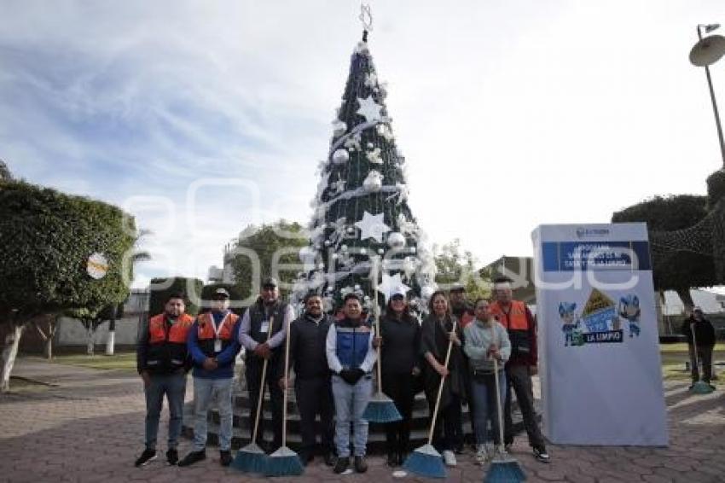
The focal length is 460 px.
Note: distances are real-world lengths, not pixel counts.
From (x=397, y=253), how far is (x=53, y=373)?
14.5 meters

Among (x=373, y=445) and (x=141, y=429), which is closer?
(x=373, y=445)

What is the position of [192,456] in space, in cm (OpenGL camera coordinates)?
(-179, -226, -489)

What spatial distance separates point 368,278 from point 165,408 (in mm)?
4807

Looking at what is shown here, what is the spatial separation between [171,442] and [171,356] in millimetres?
929

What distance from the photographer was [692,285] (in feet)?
59.5

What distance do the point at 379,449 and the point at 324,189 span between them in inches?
175

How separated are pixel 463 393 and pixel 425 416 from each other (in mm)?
710

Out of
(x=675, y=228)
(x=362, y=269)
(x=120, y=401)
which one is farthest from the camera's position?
(x=675, y=228)

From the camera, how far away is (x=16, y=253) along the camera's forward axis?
10.2 m

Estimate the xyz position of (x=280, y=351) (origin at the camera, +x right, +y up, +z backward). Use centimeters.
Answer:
(-91, -121, -512)

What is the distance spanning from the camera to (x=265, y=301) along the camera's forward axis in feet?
17.2

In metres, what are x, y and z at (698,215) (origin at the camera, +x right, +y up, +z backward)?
(13.34, 1.03, -18.41)

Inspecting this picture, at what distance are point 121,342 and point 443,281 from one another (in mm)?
22260

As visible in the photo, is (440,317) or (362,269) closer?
(440,317)

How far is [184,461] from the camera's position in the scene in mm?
4855

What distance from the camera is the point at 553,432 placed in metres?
5.71

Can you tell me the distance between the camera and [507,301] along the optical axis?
5.30m

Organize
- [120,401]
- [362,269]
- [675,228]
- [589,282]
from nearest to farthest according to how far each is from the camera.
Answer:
[589,282], [362,269], [120,401], [675,228]

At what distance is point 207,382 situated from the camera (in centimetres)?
500

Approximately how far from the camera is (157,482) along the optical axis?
4.41 meters

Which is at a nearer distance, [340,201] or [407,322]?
[407,322]

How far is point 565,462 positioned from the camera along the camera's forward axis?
4.96 meters
